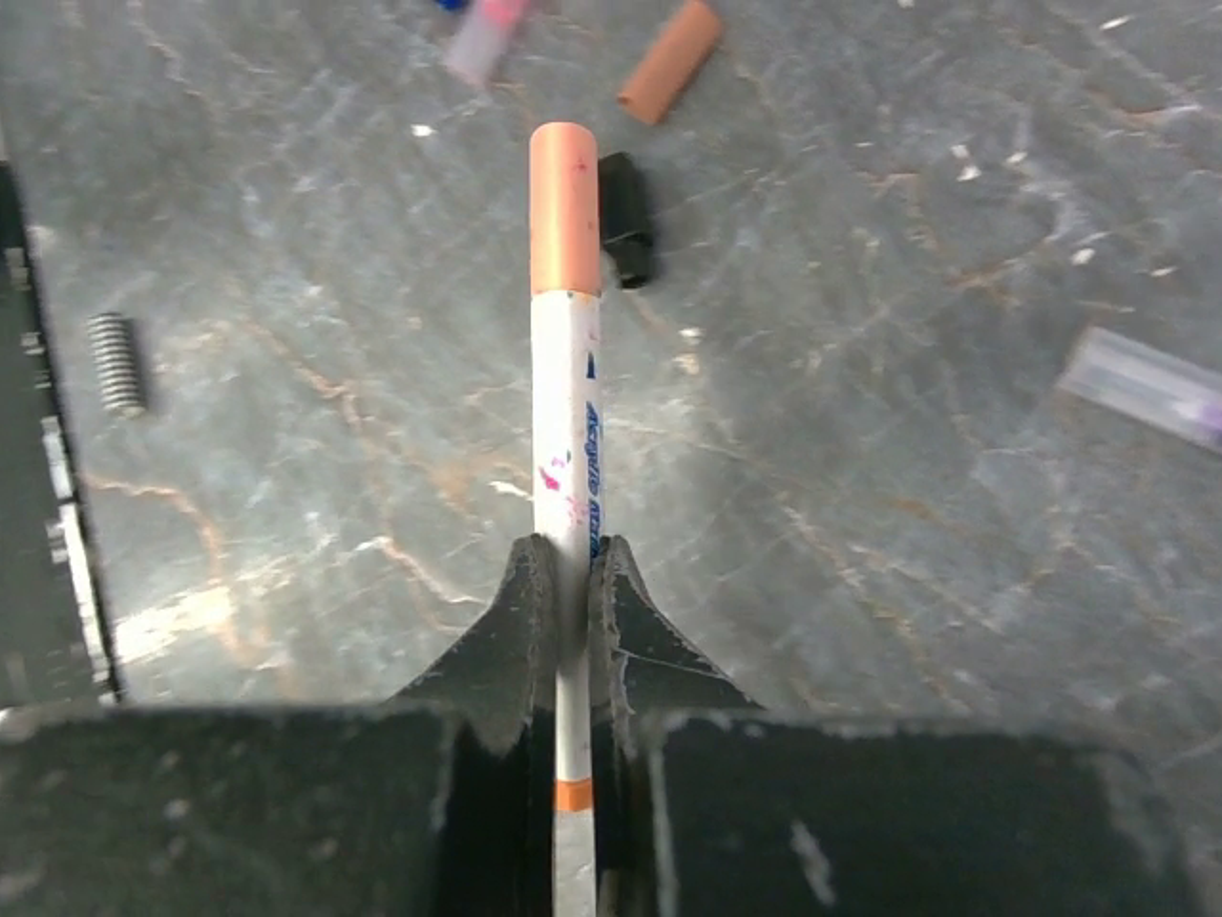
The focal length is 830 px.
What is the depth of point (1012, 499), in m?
0.182
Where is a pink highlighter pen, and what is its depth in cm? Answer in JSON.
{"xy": [464, 48], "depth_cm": 23.5}
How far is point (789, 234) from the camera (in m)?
0.204
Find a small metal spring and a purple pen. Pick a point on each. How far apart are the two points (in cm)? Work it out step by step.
Small metal spring: at (111, 325), depth ≈ 27.4 cm
Purple pen: at (1184, 400), depth ≈ 16.6 cm
Offset across the image ≈ 28.2 cm
Depth offset = 27.4 - 16.6 = 10.8 cm
Total distance = √(offset across the image² + depth offset²) = √(28.2² + 10.8²) = 30.2 cm
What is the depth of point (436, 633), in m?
0.228
